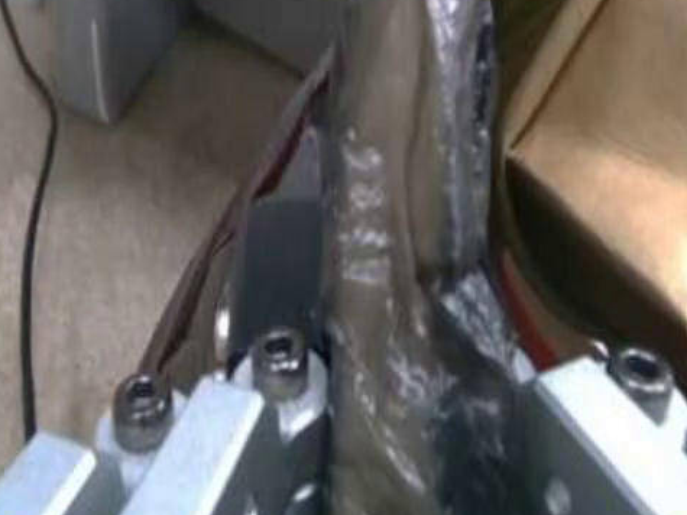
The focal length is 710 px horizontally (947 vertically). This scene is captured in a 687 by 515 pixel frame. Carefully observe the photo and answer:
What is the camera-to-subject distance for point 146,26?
54.5 centimetres

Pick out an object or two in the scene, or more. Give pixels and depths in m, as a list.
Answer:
- dark liner [397, 109]: 0.104 m

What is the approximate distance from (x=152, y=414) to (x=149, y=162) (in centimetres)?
47.5

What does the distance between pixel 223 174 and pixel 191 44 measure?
0.391 ft

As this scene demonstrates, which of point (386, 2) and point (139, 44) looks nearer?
point (386, 2)

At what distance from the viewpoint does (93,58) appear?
49.7 cm

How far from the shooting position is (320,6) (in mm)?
575

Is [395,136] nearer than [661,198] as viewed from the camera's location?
Yes

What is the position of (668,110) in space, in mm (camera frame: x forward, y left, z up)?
(151, -66, 23)

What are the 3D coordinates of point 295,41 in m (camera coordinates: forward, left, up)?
(0.602, 0.043, 0.140)

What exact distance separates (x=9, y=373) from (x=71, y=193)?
0.119 m

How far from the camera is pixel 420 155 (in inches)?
4.06

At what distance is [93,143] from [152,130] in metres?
0.048

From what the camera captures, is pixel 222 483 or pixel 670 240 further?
pixel 670 240

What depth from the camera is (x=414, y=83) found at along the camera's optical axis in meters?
0.104

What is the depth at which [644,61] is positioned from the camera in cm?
15.2

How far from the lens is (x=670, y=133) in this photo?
151mm

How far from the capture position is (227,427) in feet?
0.281
